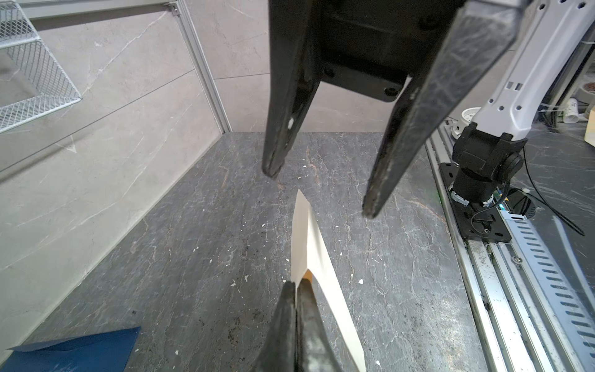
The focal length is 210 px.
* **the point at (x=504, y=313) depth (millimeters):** 286
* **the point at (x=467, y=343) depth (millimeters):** 269
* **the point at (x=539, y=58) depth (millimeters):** 263
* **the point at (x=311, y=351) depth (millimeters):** 63
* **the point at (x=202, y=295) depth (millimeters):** 370
